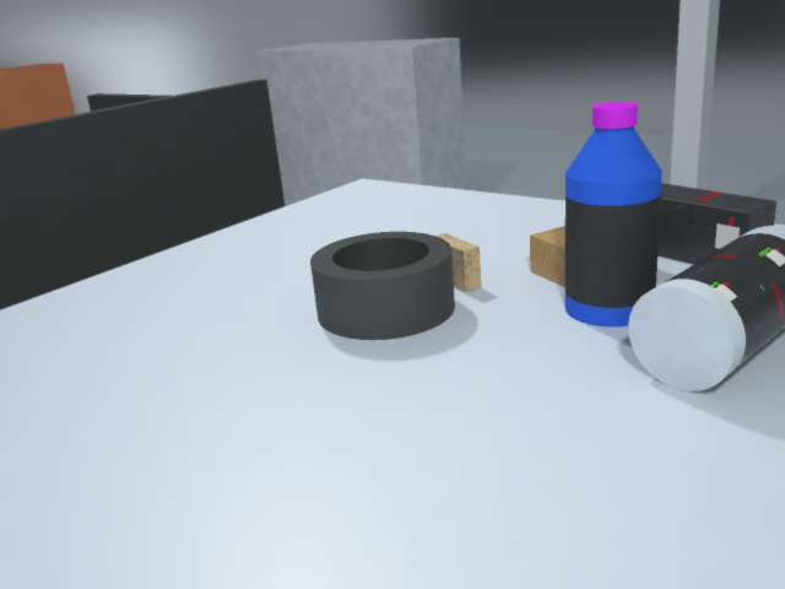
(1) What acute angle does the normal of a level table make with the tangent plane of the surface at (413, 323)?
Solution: 0°
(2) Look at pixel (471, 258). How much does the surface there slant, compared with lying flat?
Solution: 90°
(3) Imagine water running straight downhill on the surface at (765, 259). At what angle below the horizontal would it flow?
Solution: 26°
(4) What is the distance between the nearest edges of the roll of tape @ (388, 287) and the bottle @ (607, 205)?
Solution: 0.085 m
